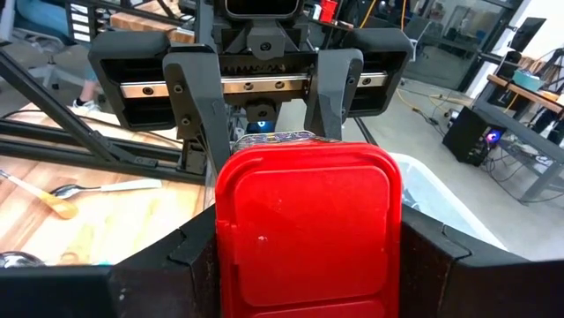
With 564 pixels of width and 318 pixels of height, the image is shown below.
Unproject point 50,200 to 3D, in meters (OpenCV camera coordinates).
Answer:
(-0.317, 0.059, 0.393)

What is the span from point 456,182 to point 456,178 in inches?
2.78

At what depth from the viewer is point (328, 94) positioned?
0.528 feet

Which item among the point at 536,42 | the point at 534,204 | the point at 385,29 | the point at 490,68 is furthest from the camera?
the point at 490,68

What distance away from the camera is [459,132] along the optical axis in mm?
3228

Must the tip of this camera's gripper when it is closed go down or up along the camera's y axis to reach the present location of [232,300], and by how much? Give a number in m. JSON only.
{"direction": "down", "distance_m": 0.018}

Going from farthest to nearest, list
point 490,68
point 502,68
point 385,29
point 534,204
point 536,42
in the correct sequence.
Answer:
point 490,68 → point 536,42 → point 502,68 → point 534,204 → point 385,29

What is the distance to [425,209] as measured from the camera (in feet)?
1.473

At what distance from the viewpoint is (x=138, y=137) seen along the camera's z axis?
574 mm

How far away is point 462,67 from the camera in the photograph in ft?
16.317

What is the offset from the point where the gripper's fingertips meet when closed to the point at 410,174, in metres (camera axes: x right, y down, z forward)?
(0.203, 0.009, 0.362)

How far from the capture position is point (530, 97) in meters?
2.774

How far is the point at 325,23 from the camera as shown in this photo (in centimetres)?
372.0

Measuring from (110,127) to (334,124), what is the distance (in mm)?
575

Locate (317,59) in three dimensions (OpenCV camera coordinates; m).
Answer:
(0.022, -0.056, 0.166)

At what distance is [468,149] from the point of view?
3067 millimetres

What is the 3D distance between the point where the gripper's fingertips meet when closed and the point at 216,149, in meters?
0.054

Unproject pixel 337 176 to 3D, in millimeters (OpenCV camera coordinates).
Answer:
(14, 5, 73)

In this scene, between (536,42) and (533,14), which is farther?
(533,14)

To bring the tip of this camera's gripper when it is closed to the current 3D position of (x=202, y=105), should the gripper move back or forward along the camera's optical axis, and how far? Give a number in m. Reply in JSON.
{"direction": "forward", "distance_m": 0.037}

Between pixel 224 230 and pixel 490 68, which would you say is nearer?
pixel 224 230

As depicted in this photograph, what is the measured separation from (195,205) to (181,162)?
8.2 centimetres

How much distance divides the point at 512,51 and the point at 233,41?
441.9 cm

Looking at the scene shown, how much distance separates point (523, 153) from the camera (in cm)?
302.4

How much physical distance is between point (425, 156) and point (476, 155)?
2.039ft

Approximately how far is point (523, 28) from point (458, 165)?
1.909m
